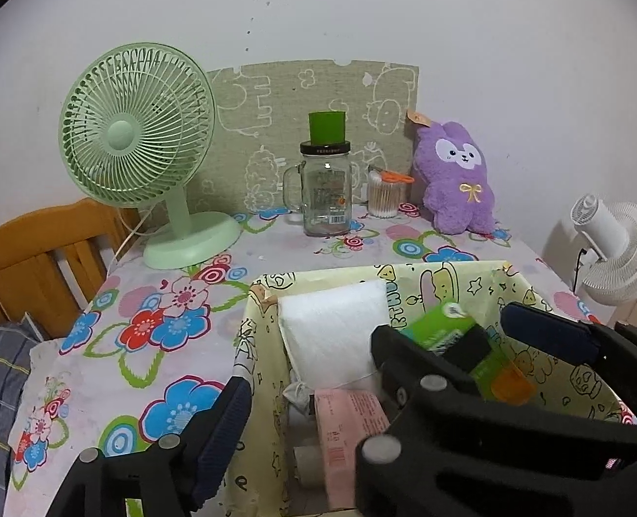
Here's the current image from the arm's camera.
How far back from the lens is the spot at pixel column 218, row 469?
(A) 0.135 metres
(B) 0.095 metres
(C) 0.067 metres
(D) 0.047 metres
(C)
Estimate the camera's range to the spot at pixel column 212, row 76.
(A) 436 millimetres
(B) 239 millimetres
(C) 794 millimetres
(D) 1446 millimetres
(A)
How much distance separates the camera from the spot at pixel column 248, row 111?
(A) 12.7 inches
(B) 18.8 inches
(B)
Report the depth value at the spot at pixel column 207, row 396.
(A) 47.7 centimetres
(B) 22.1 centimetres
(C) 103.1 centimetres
(B)
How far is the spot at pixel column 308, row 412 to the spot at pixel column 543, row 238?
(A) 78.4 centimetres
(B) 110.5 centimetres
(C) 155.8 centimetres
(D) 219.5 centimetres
(A)
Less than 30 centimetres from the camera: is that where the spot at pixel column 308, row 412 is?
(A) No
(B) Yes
(B)
